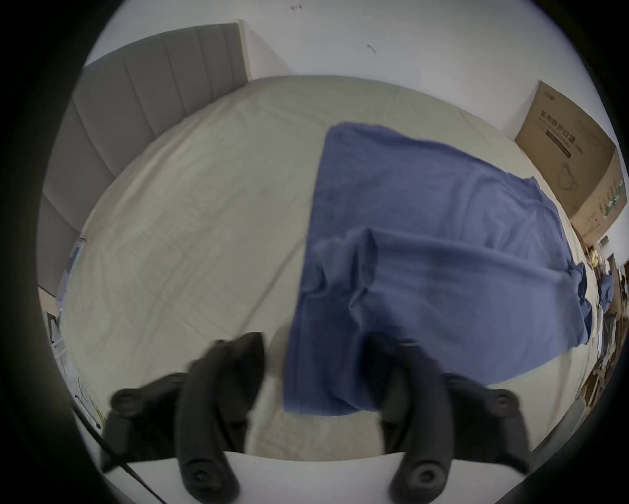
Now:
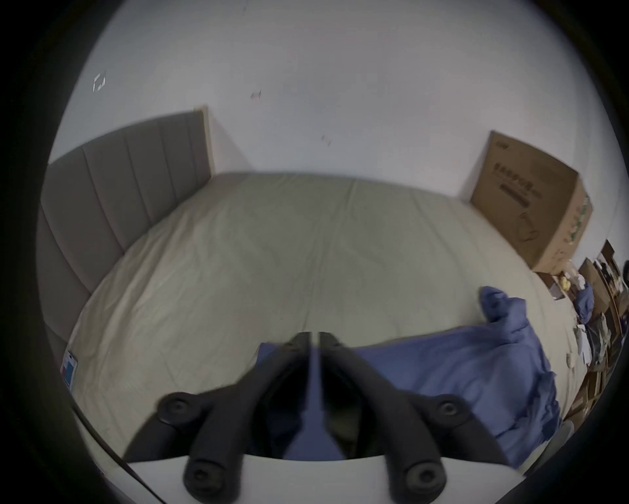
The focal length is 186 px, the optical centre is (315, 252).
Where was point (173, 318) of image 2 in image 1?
[209, 153]
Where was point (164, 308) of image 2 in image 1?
[200, 150]
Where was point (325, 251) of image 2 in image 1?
[378, 114]
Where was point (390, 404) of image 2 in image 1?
on the gripper
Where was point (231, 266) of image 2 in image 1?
[279, 116]
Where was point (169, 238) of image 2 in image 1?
[209, 113]
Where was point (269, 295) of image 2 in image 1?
[322, 130]
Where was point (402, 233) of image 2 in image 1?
[452, 126]
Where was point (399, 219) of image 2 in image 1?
[448, 118]
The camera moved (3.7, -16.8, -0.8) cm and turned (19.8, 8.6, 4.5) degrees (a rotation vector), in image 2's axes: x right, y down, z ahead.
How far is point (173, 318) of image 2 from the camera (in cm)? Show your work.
Match in image 1: (209, 153)
Lens distortion: too large to triangulate
Estimated depth: about 24.5 cm
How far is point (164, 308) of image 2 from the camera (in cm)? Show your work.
Match in image 1: (200, 150)
Lens distortion: too large to triangulate
Estimated depth: about 25.6 cm
